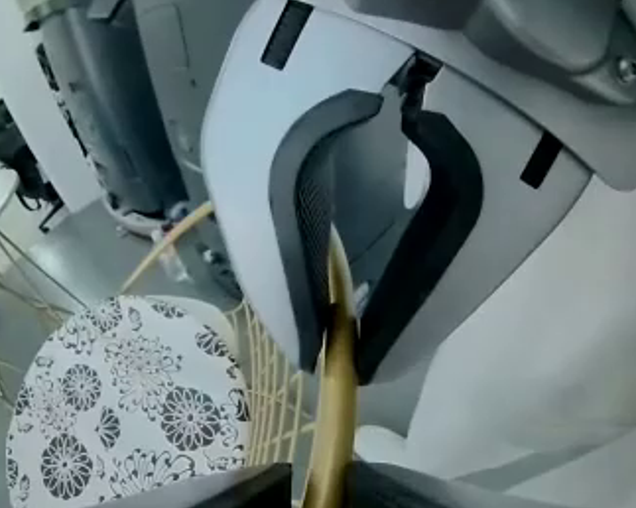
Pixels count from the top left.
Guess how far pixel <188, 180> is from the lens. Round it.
Its depth is about 83 cm.
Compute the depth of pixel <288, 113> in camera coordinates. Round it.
The depth is 9 cm.
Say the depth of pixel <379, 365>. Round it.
About 12 cm.
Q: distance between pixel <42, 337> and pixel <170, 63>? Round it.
roughly 122 cm
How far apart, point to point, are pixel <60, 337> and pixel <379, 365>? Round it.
Looks like 55 cm.
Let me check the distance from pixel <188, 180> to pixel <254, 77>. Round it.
Around 83 cm.
